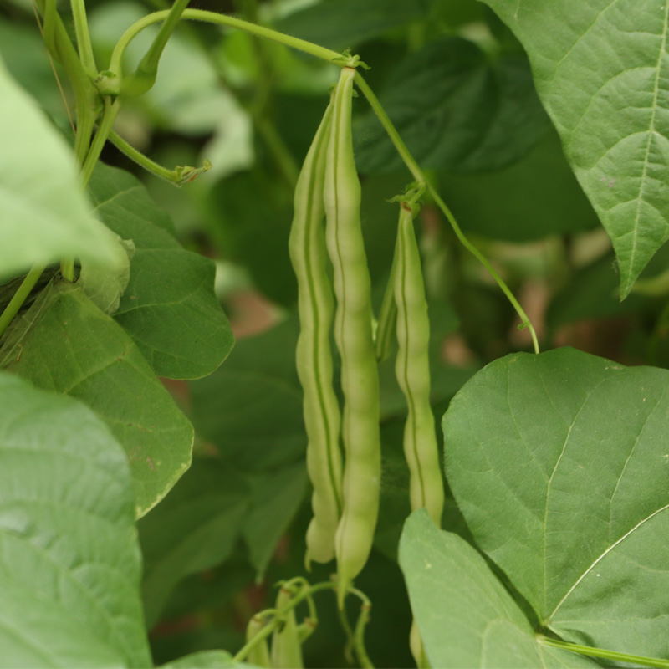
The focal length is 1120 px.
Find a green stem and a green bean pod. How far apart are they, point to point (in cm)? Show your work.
Green stem: pixel (370, 99), depth ~ 27.8 cm
Green bean pod: pixel (352, 347), depth ~ 29.4 cm
Offset in the image plane ~ 6.2 cm
Depth offset = 29.4 - 27.8 = 1.6 cm
Distance = sqrt(offset in the image plane**2 + depth offset**2) = sqrt(6.2**2 + 1.6**2) = 6.4 cm
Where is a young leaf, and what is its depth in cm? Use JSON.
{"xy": [163, 283], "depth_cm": 31.0}
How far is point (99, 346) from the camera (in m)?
0.28
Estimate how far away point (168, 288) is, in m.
0.31
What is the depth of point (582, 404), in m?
0.28
